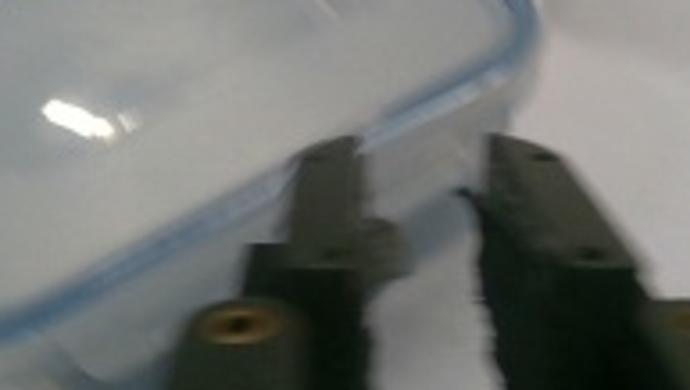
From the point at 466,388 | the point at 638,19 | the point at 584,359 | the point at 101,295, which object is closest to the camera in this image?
the point at 584,359

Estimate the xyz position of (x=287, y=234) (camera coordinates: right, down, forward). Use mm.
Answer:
(-6, 4, 84)

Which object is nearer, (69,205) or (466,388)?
(69,205)

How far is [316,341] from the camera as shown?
3.10 inches

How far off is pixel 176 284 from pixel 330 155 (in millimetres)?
41

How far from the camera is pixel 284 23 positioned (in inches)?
5.94

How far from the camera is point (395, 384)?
17.8 centimetres

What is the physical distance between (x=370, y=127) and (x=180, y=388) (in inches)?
3.11

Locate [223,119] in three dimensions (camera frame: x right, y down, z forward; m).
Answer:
(-0.022, -0.014, 0.141)

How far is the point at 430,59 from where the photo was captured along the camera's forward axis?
0.475ft

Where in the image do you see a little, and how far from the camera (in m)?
[412, 187], 0.140 m

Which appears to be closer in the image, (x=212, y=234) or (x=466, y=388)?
(x=212, y=234)

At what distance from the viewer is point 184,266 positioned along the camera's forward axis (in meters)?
0.13

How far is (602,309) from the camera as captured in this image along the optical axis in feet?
0.25

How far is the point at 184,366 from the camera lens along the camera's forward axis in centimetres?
6.8

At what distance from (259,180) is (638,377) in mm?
76

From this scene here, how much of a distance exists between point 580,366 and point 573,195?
2.0cm

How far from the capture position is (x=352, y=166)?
0.10m
